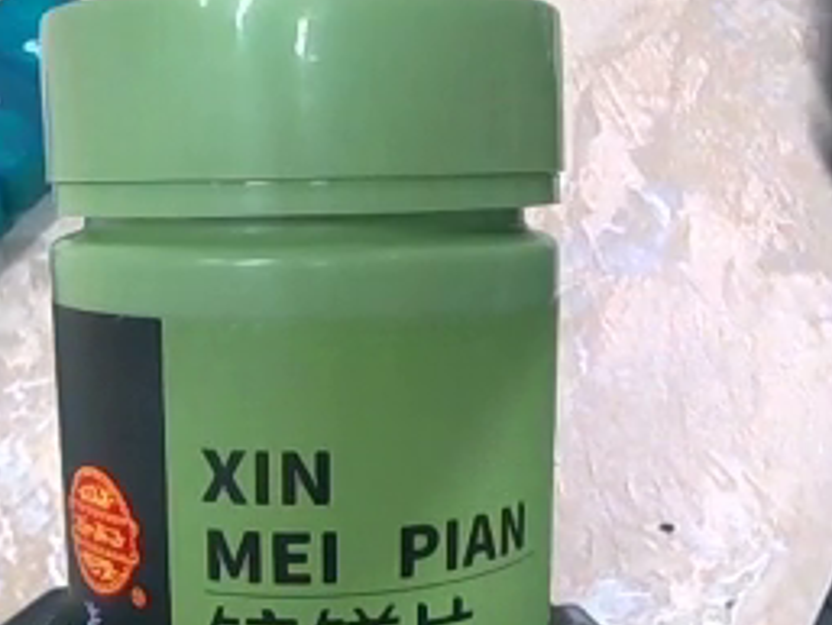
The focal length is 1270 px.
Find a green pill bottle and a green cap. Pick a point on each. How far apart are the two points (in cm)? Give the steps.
Green pill bottle: at (305, 276), depth ≈ 10.0 cm
Green cap: at (247, 98), depth ≈ 9.8 cm
Gap in the image plane ≈ 1.4 cm
Depth gap = 10.0 − 9.8 = 0.2 cm
Straight-line distance = √(gap in the image plane² + depth gap²) = √(1.4² + 0.2²) = 1.4 cm
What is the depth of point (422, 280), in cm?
10.2
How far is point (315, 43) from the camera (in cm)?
9.7
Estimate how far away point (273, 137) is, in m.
0.098
